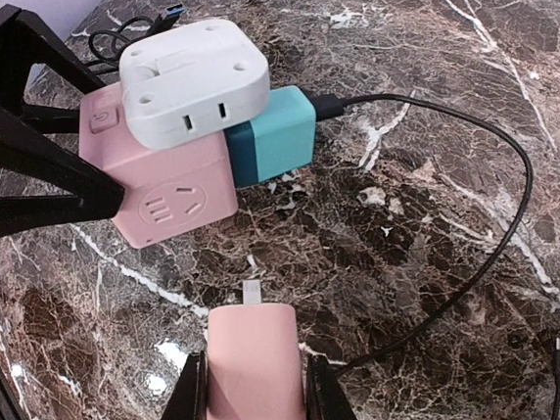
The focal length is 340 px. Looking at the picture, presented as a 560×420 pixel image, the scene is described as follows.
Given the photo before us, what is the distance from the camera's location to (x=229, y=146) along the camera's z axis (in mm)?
141

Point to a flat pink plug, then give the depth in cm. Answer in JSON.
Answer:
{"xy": [254, 367], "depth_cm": 8.1}

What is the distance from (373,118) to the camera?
20.9cm

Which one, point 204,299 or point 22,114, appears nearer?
point 22,114

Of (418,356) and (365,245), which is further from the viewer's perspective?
(365,245)

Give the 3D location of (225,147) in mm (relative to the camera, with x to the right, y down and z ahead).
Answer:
(-22, -25, 130)

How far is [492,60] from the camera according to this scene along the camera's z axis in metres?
0.198

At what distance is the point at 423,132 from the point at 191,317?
0.188 m

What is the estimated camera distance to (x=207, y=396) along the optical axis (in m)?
0.079

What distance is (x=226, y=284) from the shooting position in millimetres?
201

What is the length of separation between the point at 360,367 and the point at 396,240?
110 mm

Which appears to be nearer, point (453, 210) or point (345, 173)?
point (453, 210)

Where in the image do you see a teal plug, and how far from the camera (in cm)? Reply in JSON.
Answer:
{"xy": [271, 138], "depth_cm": 14.8}

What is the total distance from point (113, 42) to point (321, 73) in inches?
10.10

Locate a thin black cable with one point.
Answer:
[480,273]

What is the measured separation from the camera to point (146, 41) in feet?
0.431

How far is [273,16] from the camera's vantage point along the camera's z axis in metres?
0.268

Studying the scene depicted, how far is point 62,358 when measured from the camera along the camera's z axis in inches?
8.51

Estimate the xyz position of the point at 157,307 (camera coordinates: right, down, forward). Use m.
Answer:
(-0.082, 0.066, 0.208)

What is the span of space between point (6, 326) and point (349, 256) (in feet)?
1.092
